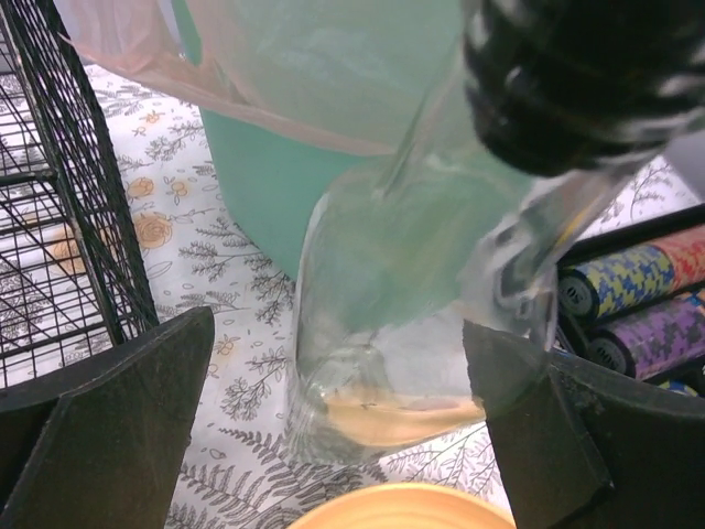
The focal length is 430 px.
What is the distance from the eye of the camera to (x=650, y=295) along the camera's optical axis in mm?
284

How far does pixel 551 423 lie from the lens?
0.09 meters

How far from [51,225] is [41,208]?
1.7 cm

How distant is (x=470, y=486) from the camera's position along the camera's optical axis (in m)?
0.25

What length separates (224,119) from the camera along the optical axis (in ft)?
0.62

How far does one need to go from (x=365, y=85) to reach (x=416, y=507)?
21.0cm

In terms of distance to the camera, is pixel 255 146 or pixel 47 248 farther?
pixel 47 248

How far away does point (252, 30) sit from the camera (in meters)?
0.10

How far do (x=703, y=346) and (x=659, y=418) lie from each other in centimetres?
27.5

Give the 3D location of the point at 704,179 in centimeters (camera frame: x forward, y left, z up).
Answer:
(39.3, -33.2, 8.2)

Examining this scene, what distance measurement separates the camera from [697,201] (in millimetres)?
386

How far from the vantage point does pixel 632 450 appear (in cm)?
6.5

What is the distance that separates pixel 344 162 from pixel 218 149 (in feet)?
0.34

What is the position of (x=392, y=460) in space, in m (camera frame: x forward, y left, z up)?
(0.248, -0.028, -0.110)

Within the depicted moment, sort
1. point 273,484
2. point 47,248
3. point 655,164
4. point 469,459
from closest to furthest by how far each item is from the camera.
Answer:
point 273,484, point 469,459, point 47,248, point 655,164

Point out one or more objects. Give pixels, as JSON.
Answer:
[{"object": "clear glass bottle", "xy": [375, 332]}]

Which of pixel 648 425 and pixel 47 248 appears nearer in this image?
pixel 648 425

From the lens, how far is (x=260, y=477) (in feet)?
0.77
